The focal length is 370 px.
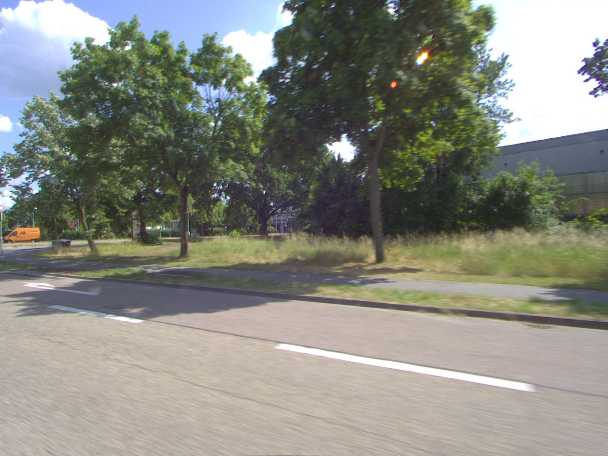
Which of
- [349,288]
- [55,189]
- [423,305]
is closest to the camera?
[423,305]

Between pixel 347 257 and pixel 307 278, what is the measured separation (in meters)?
5.44

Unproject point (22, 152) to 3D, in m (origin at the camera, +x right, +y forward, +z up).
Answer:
(-16.45, 20.93, 4.26)

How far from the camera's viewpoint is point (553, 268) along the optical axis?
37.3ft

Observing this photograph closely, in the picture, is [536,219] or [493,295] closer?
[493,295]

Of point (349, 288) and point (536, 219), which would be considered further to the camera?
point (536, 219)

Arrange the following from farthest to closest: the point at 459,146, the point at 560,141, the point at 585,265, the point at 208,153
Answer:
1. the point at 560,141
2. the point at 208,153
3. the point at 459,146
4. the point at 585,265

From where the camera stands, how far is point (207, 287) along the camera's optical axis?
1033 cm

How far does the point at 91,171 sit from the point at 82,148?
164cm

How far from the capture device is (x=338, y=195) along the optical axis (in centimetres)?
2936

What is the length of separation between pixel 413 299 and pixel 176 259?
1324 centimetres

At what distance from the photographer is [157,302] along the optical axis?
27.9ft

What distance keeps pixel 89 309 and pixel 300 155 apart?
23.2 ft

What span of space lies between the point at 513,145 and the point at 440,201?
14576 mm

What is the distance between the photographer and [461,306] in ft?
25.0

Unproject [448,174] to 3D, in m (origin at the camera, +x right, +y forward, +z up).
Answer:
(10.40, 27.71, 3.73)

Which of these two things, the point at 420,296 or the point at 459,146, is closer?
the point at 420,296

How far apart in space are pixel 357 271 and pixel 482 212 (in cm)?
1792

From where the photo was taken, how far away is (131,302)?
851cm

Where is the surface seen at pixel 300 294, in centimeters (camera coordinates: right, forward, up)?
(-10, 903, -155)

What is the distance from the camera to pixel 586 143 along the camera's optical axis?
33438mm

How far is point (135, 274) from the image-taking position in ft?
41.3

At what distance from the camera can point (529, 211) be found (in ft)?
84.5
